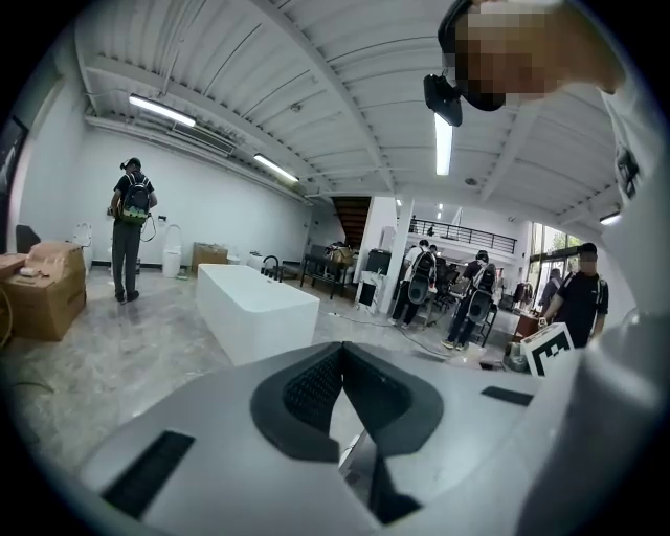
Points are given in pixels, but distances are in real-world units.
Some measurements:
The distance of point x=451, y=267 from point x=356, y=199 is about 2.93 m.
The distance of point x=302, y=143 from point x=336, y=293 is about 3.22 m.
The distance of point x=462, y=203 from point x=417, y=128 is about 1.86 m.
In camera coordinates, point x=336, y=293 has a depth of 3.76 m.
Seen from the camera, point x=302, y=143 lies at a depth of 2.37 m.
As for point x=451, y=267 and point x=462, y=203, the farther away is point x=451, y=267.
